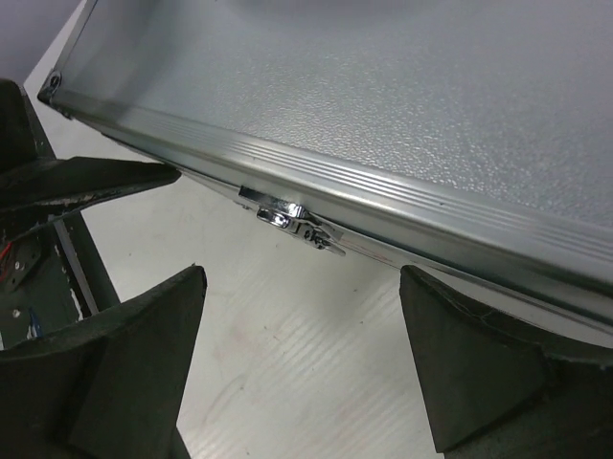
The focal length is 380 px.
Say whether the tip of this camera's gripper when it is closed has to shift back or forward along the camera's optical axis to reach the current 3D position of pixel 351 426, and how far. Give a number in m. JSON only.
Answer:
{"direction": "forward", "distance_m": 0.070}

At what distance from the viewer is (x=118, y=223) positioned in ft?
1.239

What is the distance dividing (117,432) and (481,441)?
0.265 feet

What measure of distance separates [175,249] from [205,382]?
0.116 m

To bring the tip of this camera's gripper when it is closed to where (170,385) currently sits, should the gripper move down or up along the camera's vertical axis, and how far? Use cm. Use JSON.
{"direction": "down", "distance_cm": 3.0}

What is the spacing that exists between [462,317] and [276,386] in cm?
18.7

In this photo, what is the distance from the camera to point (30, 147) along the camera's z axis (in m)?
0.189

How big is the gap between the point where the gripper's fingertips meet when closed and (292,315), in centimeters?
11.5

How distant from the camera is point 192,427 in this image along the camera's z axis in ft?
0.892

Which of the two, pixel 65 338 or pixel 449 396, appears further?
pixel 449 396

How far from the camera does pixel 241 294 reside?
0.923ft

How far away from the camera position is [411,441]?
0.202 meters

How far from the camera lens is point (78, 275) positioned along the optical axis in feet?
1.284

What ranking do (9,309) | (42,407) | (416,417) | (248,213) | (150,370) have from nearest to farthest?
(42,407)
(150,370)
(416,417)
(248,213)
(9,309)

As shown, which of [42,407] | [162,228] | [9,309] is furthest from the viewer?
[9,309]

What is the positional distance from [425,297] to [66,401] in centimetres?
9.6

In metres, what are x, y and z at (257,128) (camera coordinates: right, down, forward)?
(-0.015, -0.031, 0.114)

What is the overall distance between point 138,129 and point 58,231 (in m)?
0.366

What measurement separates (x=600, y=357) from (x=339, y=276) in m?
0.192

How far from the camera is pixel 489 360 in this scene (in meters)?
0.078

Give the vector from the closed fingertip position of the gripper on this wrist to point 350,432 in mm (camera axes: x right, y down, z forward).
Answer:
(27, 102, 69)

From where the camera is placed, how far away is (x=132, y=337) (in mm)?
86

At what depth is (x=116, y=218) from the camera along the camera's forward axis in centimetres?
38.2

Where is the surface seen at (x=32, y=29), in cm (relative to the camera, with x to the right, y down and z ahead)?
(-44.6, -32.8, 60.2)

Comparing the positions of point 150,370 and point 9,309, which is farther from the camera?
point 9,309

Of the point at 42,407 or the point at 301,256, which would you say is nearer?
the point at 42,407

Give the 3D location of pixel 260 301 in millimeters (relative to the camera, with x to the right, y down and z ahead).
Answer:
(-34, 52, 272)
